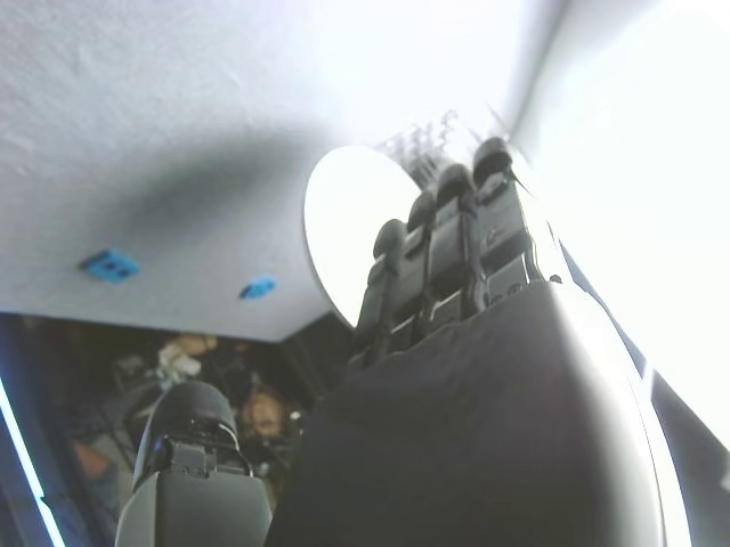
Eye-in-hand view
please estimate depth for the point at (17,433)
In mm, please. 477 mm
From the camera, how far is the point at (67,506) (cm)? 49.3 cm
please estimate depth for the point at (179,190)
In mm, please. 318 mm
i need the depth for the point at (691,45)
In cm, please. 34.2 cm
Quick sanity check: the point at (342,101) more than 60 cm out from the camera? No
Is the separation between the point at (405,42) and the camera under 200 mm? No
